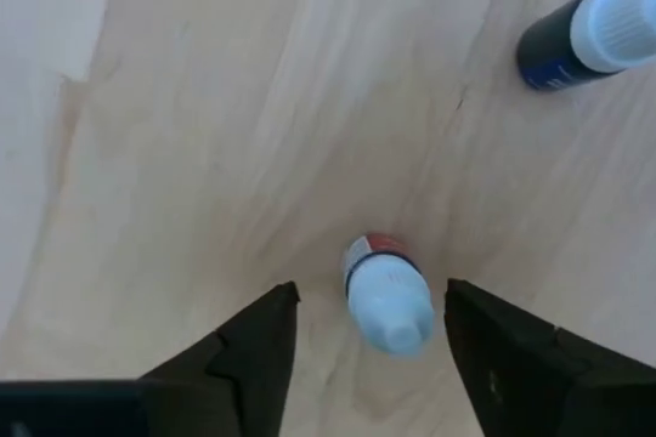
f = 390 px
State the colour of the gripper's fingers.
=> The gripper's fingers are black.
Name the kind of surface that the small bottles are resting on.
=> A light wooden surface
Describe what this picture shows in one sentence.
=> A black two-fingered gripper is positioned around a small bottle with a pale cap and a partly red label on a light wooden surface, with a dark bottle with a pale cap near the top right corner.
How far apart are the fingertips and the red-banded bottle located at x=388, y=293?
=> The straight-line distance between the gripper tips and the red-banded bottle located at x=388, y=293 is 1.1 in.
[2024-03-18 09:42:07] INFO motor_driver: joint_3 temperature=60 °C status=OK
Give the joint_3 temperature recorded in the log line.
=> 60 °C
